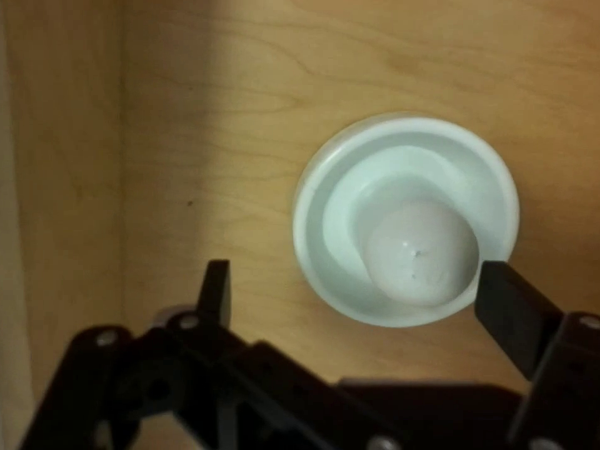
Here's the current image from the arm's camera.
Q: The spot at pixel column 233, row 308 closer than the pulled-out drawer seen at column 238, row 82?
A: no
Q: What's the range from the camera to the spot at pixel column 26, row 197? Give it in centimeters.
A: 13
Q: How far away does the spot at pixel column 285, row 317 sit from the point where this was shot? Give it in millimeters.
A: 245
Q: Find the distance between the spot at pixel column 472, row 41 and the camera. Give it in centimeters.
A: 21
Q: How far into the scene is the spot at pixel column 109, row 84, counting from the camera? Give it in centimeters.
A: 19
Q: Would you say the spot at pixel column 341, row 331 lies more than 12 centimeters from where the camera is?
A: yes
